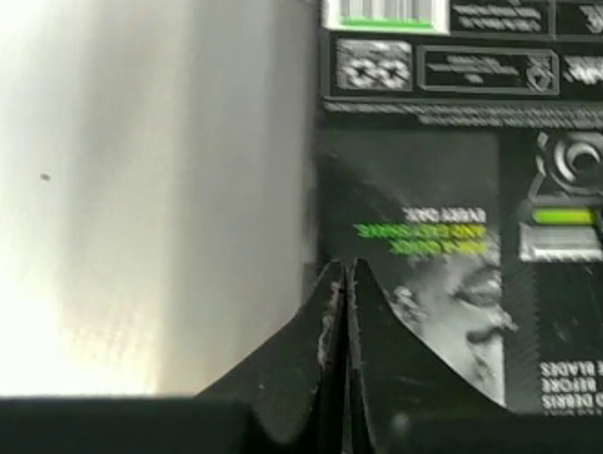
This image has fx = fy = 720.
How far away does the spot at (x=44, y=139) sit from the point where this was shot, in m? ~0.210 metres
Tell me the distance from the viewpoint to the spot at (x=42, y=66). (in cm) ~20.8 centimetres
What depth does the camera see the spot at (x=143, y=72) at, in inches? ~8.8 inches
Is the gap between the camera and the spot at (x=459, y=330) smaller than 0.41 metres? yes
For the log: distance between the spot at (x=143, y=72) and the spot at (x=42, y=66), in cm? ~2.9 centimetres
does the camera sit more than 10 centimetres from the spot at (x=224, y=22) yes
